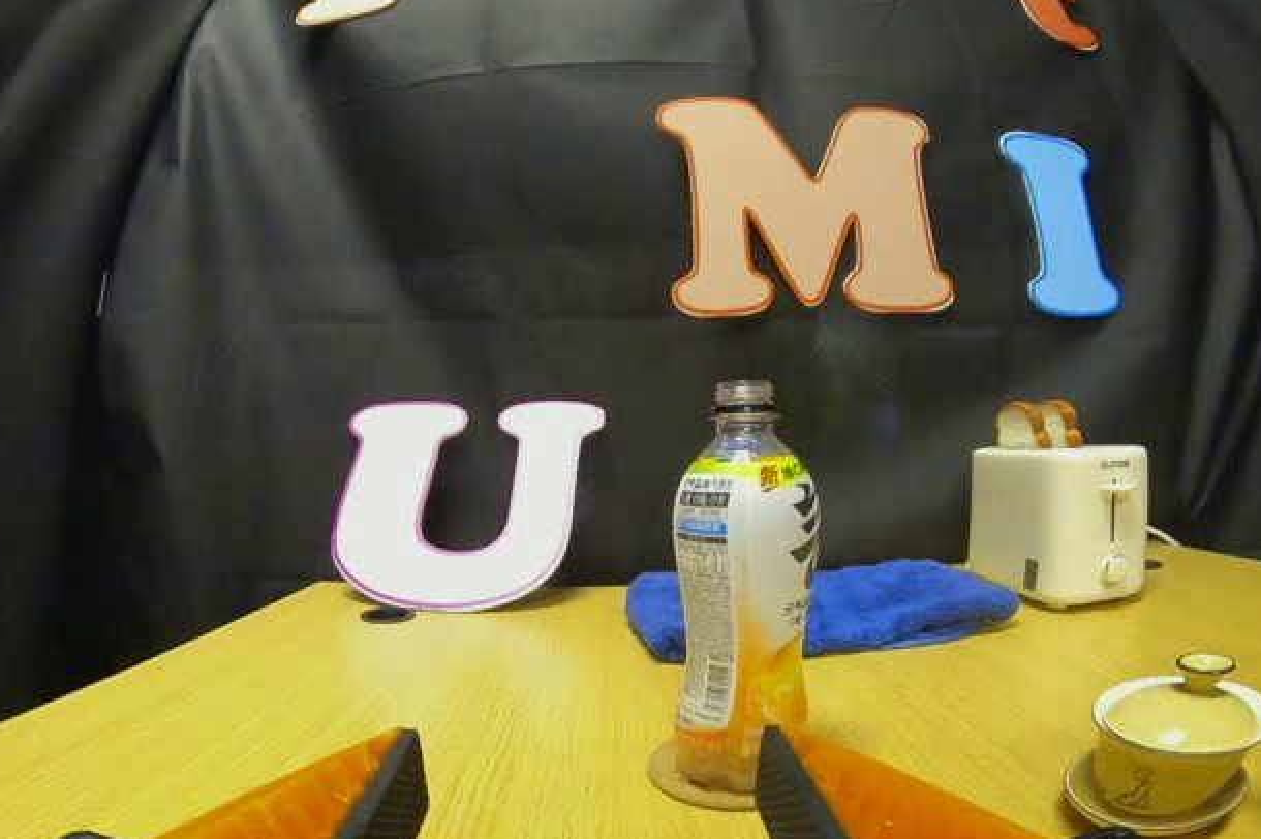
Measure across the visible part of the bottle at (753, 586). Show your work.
Real size ≈ 5.4 cm
Edge pixels: (681, 586), (811, 586)
Size in the image = 811 - 681 = 130 px
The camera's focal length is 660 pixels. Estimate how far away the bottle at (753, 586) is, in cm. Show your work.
Depth = focal length * real size / size in the image = 660 * 5.4 / 130 = 27.4 cm
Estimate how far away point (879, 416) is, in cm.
75.2
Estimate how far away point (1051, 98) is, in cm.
69.0
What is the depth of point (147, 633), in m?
0.70
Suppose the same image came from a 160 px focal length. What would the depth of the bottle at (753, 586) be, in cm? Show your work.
Depth = focal length * real size / size in the image = 160 * 5.4 / 130 = 6.6 cm
